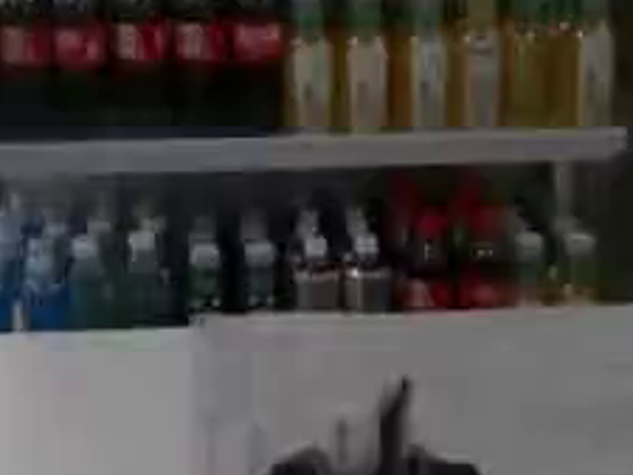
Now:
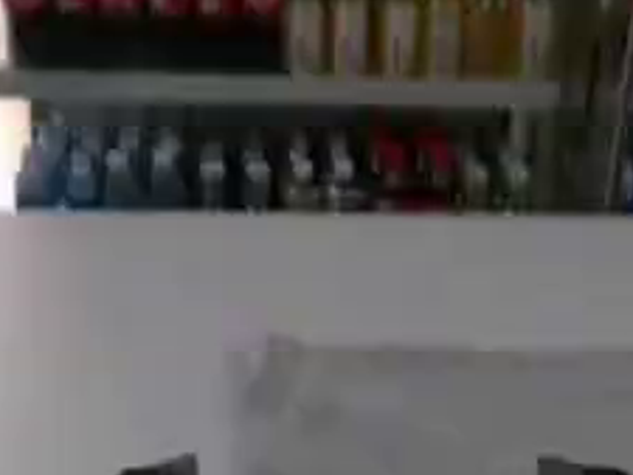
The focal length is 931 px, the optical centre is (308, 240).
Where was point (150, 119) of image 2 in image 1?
[126, 196]
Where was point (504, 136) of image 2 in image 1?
[552, 196]
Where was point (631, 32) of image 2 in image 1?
out of view
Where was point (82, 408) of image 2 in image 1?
out of view
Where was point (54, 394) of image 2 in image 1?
out of view
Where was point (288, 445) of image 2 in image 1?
out of view
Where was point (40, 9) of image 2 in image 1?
out of view
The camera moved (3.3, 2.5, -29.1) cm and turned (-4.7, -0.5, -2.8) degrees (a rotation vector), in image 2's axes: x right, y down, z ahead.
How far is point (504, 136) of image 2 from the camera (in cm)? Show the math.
In image 1: (552, 196)
Lens distortion: small
Without the rotation = (552, 196) rotated by (4.7, 0.5, 2.8) degrees = (566, 131)
Shift in x = 566 - 504 = 62 px
Pixels from centre = 566 - 308 = 258 px
Depth = (focal length * move right - pixels from centre * move ahead) / shift = (931 * 3.3 - 258 * (-29.1)) / 62 = (3072.3 - (-7507.8)) / 62 = 10580.1 / 62 = 170.6 cm
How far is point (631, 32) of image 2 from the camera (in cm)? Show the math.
In image 1: out of view, so can't triangulate
Depth by eye ~ 131.7 cm
